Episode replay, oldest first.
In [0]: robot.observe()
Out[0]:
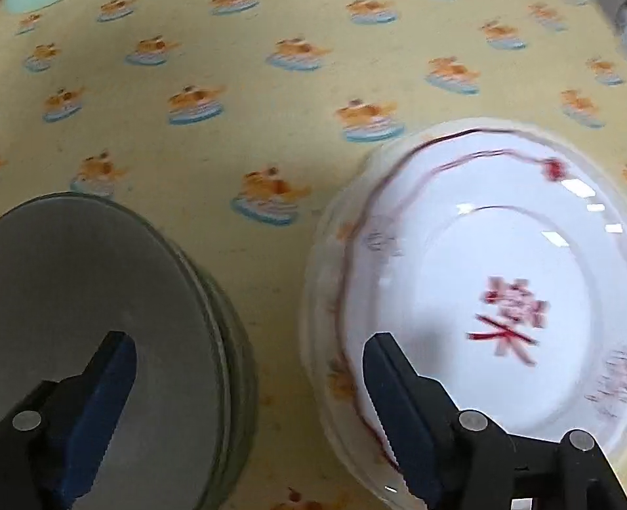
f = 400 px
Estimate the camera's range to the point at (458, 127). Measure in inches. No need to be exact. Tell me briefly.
Maybe 8 inches.

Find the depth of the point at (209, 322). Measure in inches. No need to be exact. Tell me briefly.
I'd say 4 inches.

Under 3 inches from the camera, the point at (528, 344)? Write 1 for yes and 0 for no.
0

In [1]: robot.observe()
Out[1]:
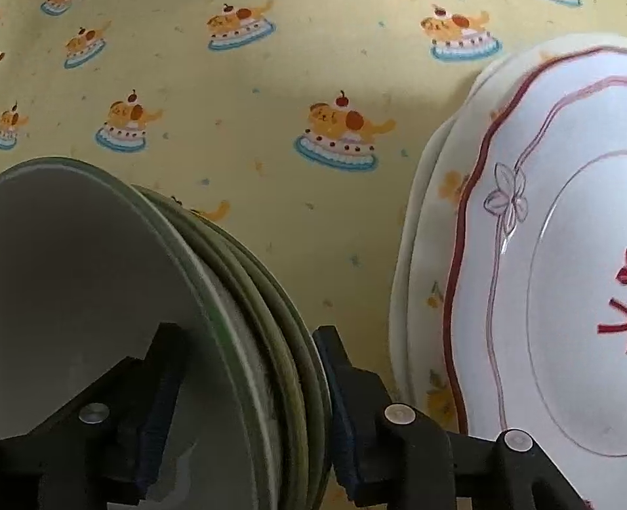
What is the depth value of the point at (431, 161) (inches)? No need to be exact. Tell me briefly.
Roughly 5 inches.

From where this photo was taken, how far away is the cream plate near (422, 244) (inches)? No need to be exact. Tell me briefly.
I'd say 5 inches.

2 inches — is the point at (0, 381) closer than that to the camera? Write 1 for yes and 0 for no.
0

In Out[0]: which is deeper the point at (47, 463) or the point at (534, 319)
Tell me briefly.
The point at (534, 319) is the more distant one.

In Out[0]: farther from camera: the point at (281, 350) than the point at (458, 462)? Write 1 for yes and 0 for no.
1

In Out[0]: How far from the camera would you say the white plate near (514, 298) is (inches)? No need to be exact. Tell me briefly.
I'd say 7 inches.

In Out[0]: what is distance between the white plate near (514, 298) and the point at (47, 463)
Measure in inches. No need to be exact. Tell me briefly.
Looks like 8 inches.

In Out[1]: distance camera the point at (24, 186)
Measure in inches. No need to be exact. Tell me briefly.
3 inches from the camera.

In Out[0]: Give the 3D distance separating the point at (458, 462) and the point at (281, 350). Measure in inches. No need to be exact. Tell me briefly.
It comes to 6 inches.

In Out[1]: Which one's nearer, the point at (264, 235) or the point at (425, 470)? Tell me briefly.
The nearer one is the point at (425, 470).

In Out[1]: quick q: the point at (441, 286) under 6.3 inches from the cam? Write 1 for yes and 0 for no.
1

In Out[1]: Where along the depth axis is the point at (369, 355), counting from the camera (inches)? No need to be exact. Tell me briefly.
That's 6 inches.

